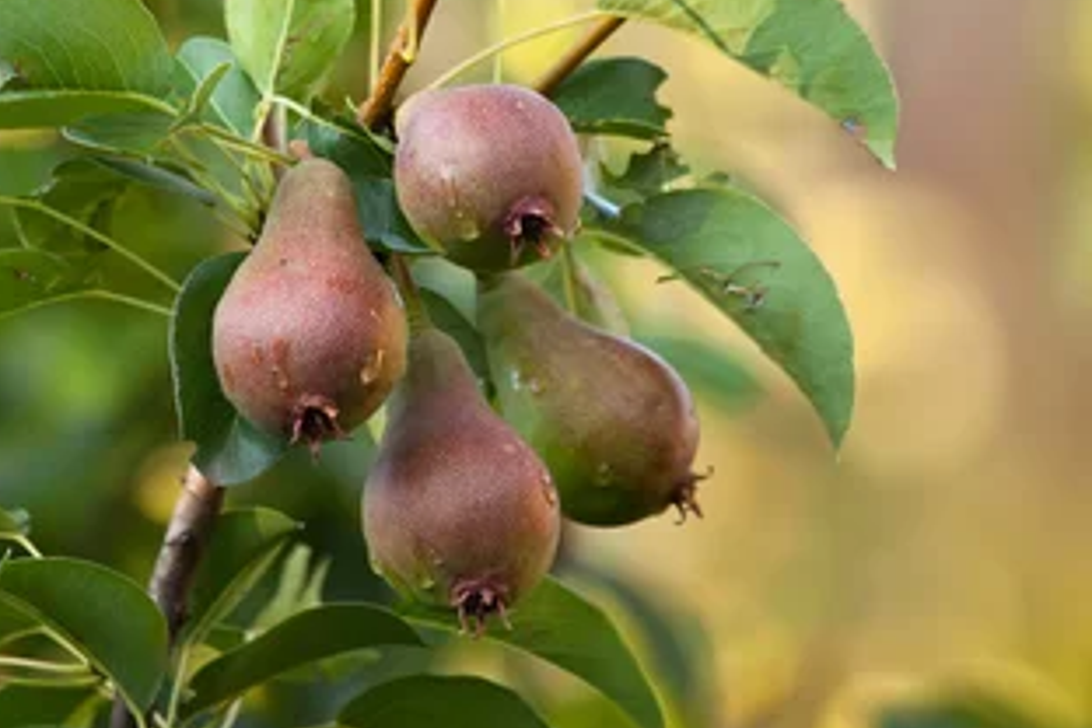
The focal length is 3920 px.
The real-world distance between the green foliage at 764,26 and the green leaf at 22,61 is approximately 176 mm.
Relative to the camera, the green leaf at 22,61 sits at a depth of 924 mm.
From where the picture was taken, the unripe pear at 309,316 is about 880 mm away.
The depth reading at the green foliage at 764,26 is 935 mm.
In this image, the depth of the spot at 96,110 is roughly 934 mm.
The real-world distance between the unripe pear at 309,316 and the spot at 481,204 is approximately 46 mm.
